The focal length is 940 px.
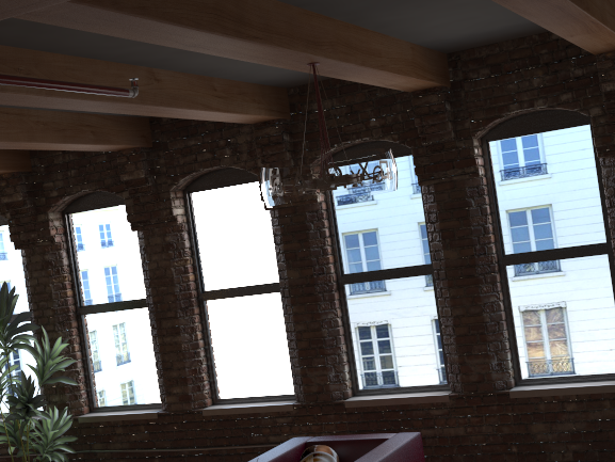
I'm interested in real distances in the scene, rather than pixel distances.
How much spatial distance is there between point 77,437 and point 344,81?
14.0ft

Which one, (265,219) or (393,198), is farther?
(265,219)

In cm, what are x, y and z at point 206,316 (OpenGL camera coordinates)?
(-93, -79, -889)

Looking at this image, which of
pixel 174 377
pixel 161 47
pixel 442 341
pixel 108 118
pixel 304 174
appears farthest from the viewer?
pixel 174 377

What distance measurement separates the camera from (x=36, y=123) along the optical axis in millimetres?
7585

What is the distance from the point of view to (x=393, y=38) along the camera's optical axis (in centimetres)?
646

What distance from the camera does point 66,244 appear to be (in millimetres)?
9625

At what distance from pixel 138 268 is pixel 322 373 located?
7.39ft

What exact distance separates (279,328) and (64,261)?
96.1 inches

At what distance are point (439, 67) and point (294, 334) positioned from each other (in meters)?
2.65

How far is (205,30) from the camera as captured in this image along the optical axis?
4.46 metres

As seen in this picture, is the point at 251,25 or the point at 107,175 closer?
the point at 251,25

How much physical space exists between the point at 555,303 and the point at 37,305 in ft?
17.0

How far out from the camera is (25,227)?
9610 millimetres

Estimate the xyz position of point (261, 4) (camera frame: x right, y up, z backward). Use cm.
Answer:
(-24, 118, -495)

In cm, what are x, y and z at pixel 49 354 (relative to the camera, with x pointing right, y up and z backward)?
(-240, -116, -914)

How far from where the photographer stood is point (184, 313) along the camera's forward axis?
29.0ft

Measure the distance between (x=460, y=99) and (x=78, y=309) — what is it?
4510 mm

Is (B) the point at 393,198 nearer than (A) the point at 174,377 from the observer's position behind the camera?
Yes

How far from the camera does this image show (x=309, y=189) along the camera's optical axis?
5241 millimetres

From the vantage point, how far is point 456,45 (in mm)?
7071

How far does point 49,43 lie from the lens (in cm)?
546

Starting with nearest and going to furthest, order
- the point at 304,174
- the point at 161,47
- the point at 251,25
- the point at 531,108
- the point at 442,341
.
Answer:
1. the point at 251,25
2. the point at 304,174
3. the point at 161,47
4. the point at 531,108
5. the point at 442,341
